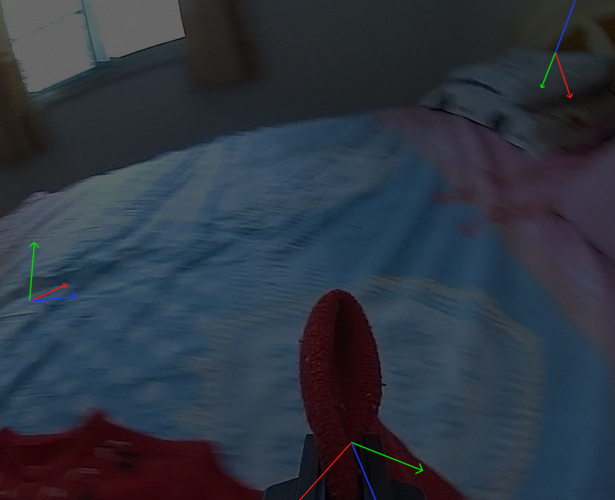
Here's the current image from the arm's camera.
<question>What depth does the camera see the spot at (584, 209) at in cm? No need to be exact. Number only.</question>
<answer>53</answer>
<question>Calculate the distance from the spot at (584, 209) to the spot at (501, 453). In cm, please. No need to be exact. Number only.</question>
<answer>40</answer>
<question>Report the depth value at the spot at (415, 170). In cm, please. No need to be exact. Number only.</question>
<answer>81</answer>
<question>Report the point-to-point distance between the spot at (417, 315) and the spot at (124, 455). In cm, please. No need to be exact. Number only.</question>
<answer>33</answer>
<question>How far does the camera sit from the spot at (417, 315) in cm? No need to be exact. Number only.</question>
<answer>45</answer>
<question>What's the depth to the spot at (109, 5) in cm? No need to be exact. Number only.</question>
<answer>183</answer>
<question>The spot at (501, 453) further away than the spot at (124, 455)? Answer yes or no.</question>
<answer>No.</answer>
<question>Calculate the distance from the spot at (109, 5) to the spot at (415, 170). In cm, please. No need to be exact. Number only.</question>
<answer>194</answer>
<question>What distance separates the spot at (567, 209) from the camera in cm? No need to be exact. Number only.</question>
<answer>57</answer>
